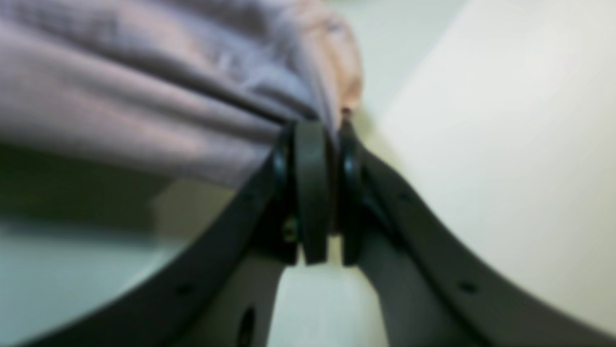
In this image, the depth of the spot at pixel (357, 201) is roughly 0.091m.
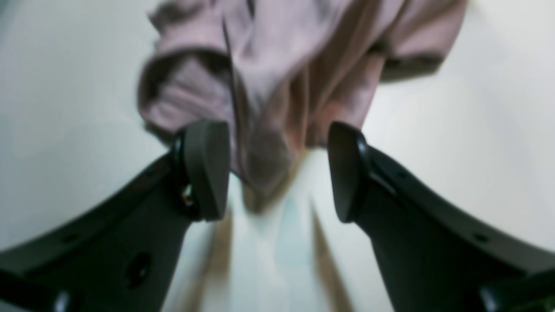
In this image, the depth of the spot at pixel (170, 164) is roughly 0.084m.
